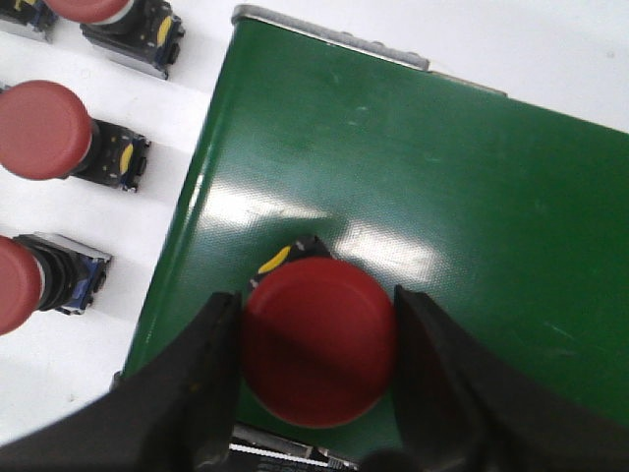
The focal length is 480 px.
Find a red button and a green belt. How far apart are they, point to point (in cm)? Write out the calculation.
Red button: pixel (319, 339), depth ≈ 10.9 cm
Green belt: pixel (413, 188), depth ≈ 18.9 cm
Gap across the image ≈ 5.4 cm
Depth gap = 18.9 − 10.9 = 8.0 cm
Distance = √(gap across the image² + depth gap²) = √(5.4² + 8.0²) = 9.7 cm
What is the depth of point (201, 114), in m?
0.260
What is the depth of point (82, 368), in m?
0.254
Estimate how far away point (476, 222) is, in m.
0.188
